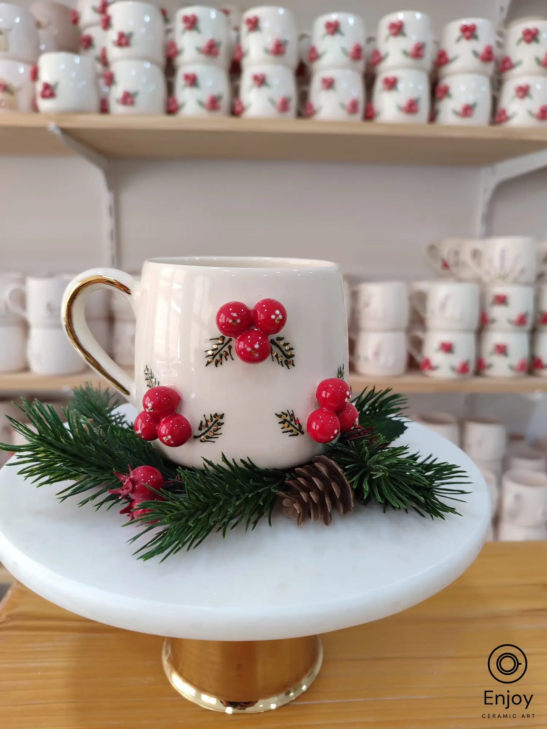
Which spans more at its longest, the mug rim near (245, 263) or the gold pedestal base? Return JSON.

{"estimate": "mug rim"}

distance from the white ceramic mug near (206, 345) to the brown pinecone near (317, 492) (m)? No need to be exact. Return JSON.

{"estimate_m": 0.07}

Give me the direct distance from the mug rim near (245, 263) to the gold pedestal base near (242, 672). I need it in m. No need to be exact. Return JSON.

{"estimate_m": 0.19}

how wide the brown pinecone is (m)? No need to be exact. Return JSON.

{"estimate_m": 0.03}

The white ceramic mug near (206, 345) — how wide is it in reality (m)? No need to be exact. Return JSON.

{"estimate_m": 0.09}

